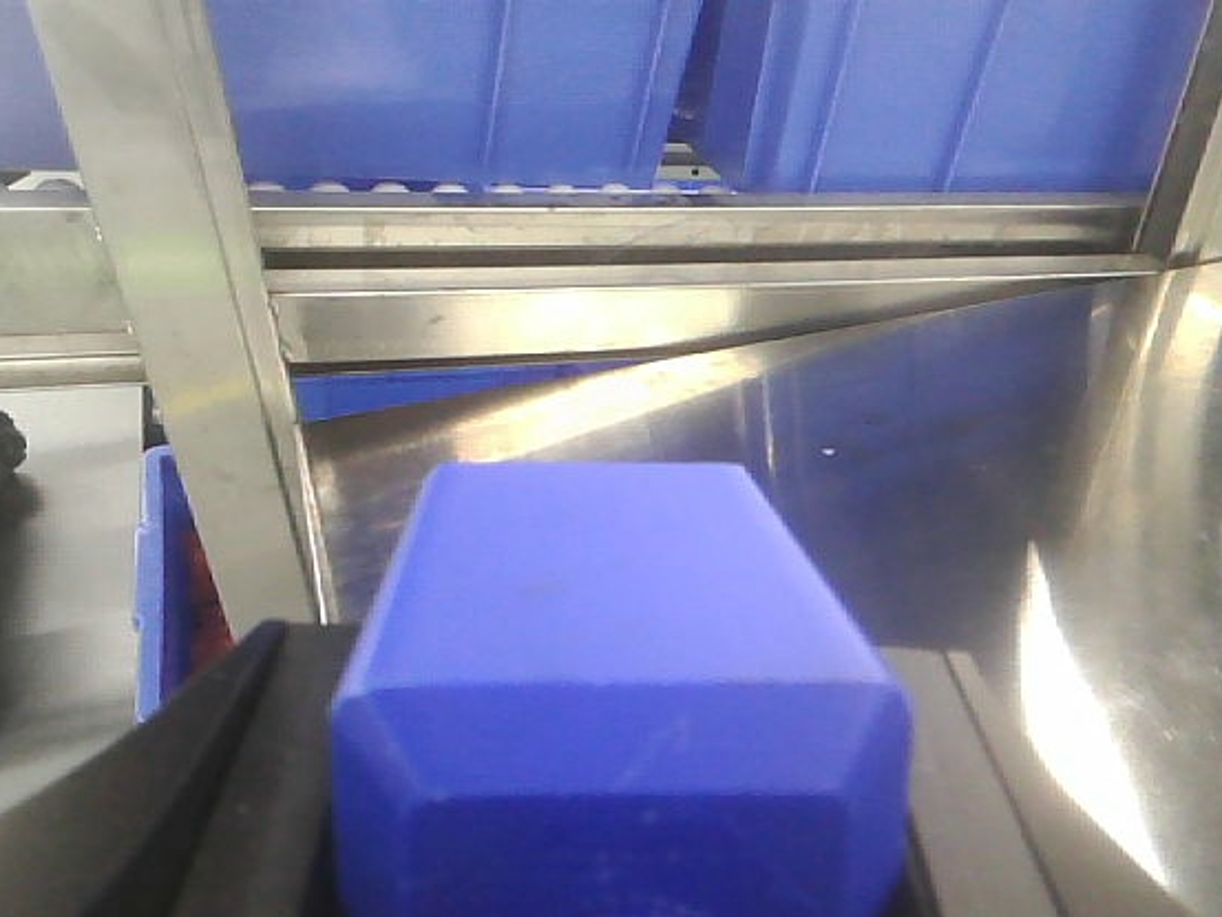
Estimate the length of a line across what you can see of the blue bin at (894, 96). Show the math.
Actual span ≈ 28.8 cm
Endpoints: (708, 96), (1181, 96)
Span in pixels = 1181 - 708 = 473 px
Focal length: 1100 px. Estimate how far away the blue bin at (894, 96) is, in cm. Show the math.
Distance = focal length × actual span / span in pixels = 1100 × 28.8 / 473 = 67.0 cm
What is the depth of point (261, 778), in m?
0.093
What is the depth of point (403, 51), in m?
0.594
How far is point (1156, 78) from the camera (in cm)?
68.8
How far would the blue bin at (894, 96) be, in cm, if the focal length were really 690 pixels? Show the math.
Distance = focal length × actual span / span in pixels = 690 × 28.8 / 473 = 42.0 cm
